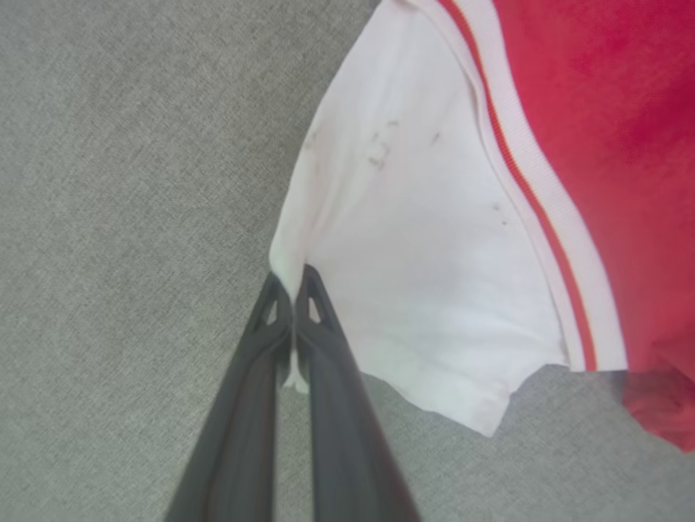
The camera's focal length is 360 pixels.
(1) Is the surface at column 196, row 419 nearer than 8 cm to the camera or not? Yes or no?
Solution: no
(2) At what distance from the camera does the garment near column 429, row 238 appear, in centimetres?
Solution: 14.1 cm
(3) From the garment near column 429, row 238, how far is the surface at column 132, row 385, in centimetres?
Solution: 14.9 cm
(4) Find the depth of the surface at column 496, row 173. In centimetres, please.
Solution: 13.9 cm
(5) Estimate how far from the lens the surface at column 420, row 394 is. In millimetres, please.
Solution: 154 mm
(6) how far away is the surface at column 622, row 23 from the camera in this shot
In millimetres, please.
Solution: 127 mm
